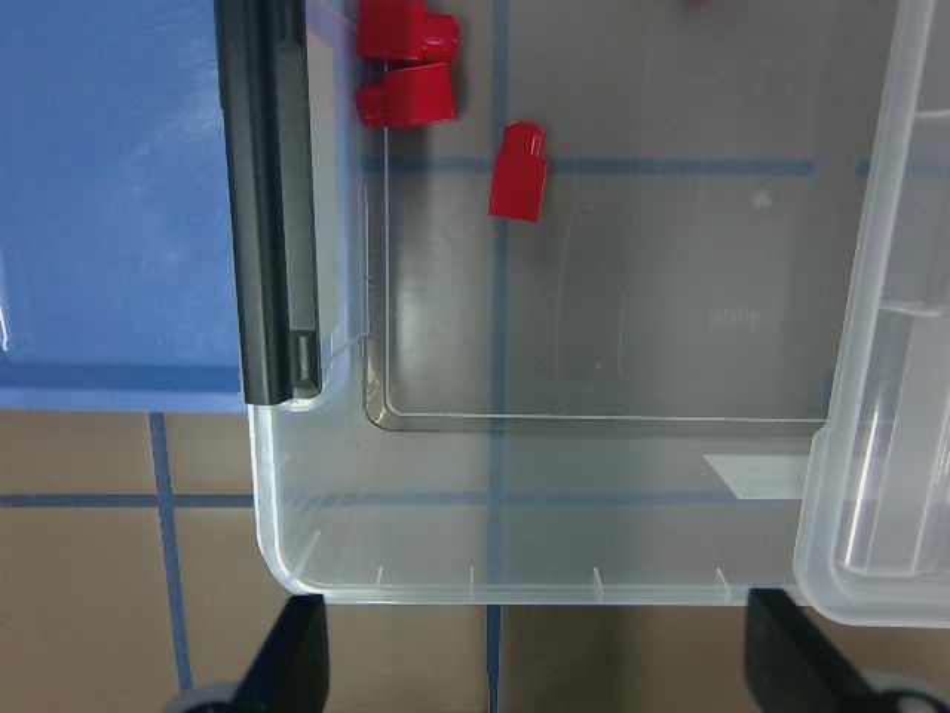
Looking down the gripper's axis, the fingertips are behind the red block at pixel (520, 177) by 269 mm.
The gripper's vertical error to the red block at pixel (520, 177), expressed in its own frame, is 137 mm up.
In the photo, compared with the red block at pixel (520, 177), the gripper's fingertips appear lower.
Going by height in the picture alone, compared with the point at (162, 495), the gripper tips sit lower.
